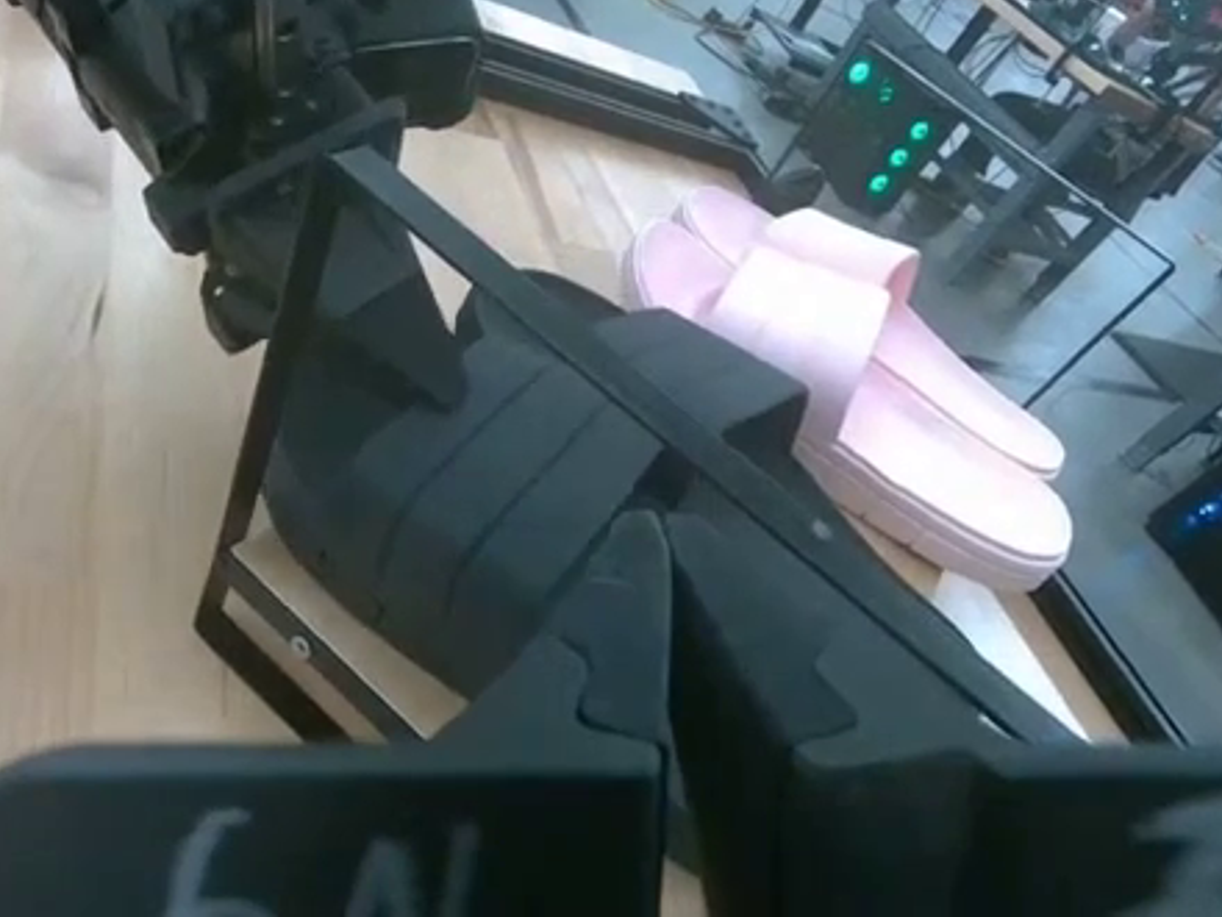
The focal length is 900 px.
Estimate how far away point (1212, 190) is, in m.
3.55
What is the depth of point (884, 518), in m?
0.41
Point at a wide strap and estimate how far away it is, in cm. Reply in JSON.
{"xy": [795, 309], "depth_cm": 40.4}
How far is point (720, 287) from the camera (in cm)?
42.5
